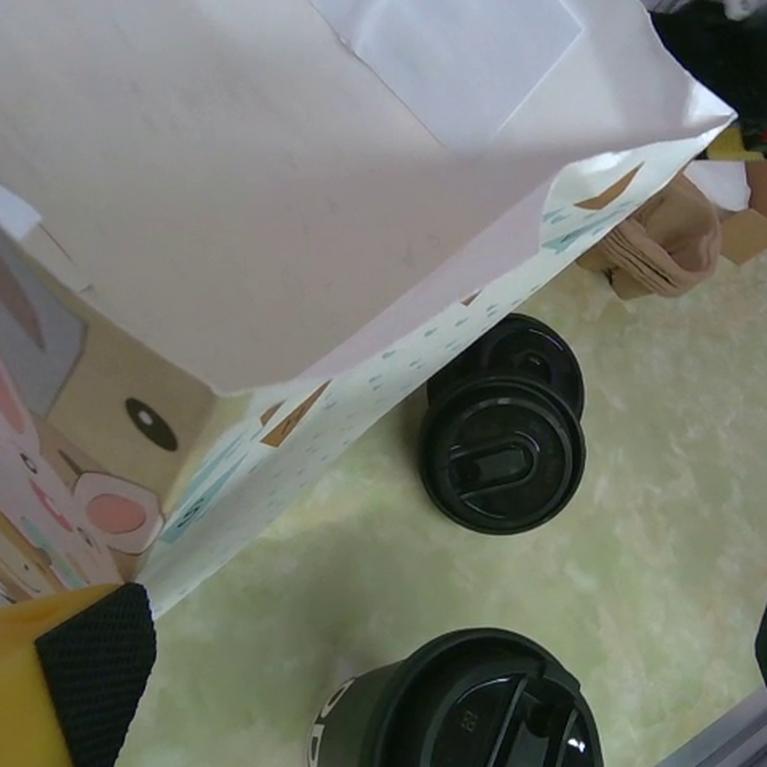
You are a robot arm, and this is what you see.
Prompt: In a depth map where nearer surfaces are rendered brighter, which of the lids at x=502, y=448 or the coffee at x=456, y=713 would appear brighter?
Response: the coffee

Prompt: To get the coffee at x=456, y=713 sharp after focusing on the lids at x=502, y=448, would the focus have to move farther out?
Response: no

